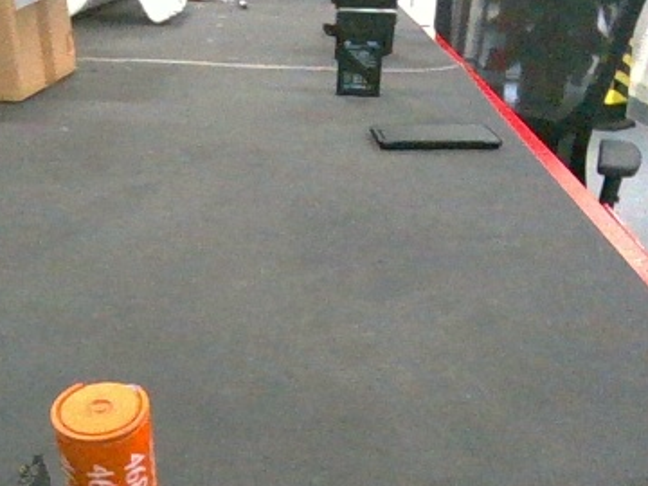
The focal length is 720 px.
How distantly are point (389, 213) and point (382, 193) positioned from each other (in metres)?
0.058

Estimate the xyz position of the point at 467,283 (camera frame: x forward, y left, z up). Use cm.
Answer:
(65.0, -12.5, -3.7)

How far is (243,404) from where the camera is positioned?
0.463 meters

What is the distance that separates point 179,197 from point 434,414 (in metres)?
0.442

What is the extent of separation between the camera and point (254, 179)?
87.5 centimetres

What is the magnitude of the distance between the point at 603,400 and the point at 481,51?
1.540 metres

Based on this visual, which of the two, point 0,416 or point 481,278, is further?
point 481,278

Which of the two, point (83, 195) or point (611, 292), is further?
point (83, 195)

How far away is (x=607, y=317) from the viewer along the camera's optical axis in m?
0.609

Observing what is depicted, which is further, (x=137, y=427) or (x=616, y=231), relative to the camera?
(x=616, y=231)

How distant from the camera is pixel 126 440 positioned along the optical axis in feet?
1.031

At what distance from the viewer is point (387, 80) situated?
1382mm

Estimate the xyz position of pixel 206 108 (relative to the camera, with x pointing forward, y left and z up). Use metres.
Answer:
(1.149, 0.186, 0.208)

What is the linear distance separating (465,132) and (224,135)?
0.338 meters

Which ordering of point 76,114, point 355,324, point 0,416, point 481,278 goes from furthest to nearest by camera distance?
point 76,114 > point 481,278 > point 355,324 > point 0,416

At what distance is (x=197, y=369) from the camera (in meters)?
0.497

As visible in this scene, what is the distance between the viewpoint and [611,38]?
5.983 ft

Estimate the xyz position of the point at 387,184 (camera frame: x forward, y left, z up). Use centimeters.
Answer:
(87.9, -7.4, 6.7)

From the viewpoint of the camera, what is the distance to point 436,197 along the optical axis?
33.42 inches

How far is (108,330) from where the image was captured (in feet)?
1.763

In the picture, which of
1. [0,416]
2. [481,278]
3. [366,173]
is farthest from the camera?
[366,173]

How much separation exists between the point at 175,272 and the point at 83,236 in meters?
0.125

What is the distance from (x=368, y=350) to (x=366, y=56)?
2.623 feet
